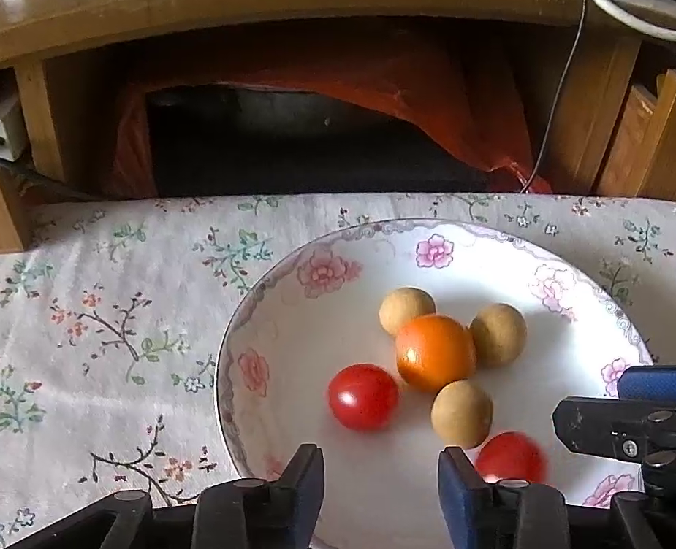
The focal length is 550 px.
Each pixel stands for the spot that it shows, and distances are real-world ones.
(1) For the log: distance between point (242, 434) and point (147, 164)?
Solution: Roughly 0.248 m.
(2) What's the z-distance of point (290, 88) from the camera?
Solution: Roughly 0.374 m.
(3) What distance separates the round orange citrus from the camera?
Solution: Roughly 0.220 m.
(4) Locate the flower-cloth counter and estimate the distance from the camera (metres).
Solution: (20, 351), 0.251 m
(5) Where in the image do you see a white floral-rimmed ceramic plate, and how far from the camera (in metres)?
Solution: (232, 366), 0.214 m
